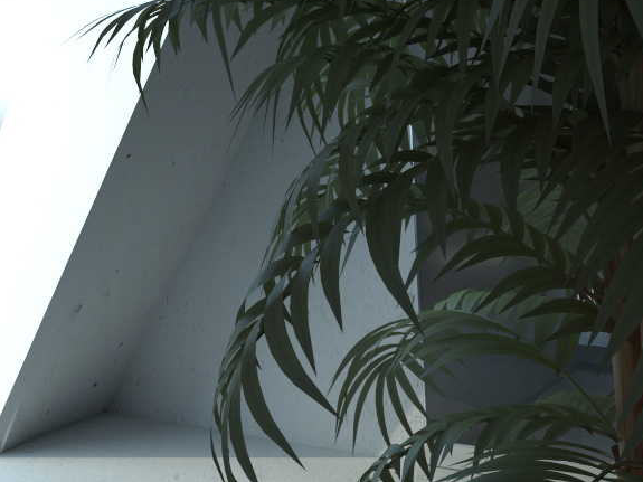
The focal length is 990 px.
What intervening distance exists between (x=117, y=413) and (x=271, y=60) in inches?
44.6

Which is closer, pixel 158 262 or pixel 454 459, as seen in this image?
pixel 454 459

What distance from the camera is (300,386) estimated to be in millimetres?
607

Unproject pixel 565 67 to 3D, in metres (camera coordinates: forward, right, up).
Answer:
(0.60, 0.14, 0.10)

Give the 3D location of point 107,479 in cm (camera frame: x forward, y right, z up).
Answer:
(225, -49, -55)

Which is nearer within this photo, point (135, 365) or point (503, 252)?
point (503, 252)

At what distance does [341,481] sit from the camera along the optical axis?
2177 millimetres

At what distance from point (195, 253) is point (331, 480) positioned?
705 mm

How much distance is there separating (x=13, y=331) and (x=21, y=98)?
0.55m

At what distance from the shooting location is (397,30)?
712 millimetres

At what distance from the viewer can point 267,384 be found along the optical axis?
248 centimetres

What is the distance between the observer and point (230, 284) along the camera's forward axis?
8.20 feet

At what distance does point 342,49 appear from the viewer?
690mm

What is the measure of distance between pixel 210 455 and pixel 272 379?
240mm

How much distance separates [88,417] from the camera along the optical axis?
2755 mm

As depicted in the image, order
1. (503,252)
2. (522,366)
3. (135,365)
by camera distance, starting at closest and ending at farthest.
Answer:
1. (503,252)
2. (522,366)
3. (135,365)

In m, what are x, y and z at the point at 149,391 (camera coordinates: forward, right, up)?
(2.71, -0.47, -0.42)

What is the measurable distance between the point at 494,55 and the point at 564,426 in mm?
302

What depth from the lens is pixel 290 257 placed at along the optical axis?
0.66m

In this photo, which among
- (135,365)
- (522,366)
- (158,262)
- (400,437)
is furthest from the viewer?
(135,365)

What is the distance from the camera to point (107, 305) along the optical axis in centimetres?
244

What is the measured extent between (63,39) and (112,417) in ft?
3.71
